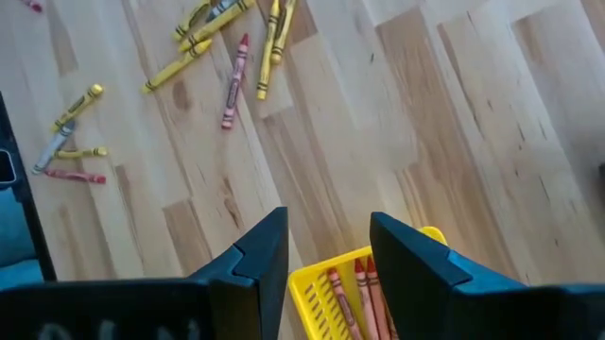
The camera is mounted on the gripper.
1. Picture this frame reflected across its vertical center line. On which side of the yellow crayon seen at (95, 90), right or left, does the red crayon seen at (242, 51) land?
left
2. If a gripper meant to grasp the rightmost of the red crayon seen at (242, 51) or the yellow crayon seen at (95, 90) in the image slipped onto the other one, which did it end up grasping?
the yellow crayon
